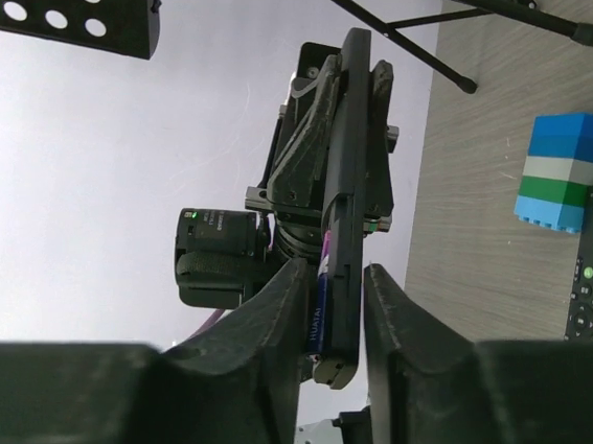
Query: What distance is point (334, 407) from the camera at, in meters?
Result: I'd estimate 0.811 m.
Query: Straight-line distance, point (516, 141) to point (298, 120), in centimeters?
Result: Close to 33.9 cm.
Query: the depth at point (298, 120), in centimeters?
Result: I'd estimate 25.8 cm.
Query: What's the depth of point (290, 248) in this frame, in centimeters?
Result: It's 30.2 cm away.
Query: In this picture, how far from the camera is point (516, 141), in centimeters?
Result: Approximately 48.8 cm.
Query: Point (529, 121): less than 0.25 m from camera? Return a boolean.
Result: false
